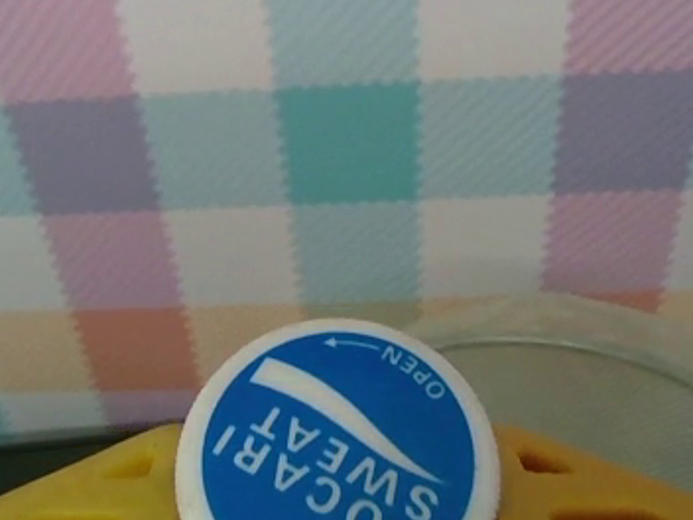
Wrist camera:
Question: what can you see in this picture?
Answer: there's a round lid with writing on it between two yellow gripper fingers, a checked surface behind it, and part of something clear and rounded on the right.

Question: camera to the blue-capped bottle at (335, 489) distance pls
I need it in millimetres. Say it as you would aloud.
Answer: Seventy-four millimetres.

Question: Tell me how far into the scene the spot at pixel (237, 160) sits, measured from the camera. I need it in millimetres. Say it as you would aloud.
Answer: Four hundred ninety-eight millimetres.

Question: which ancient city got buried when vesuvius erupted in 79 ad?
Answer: pompeii

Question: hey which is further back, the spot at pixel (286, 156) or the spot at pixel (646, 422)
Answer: The spot at pixel (286, 156).

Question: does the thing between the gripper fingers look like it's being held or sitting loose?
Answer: it looks like it's being held between the two fingers.

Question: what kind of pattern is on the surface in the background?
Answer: a multicoloured check with zigzag edges

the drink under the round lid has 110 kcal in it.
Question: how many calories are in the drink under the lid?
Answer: 110 kcal

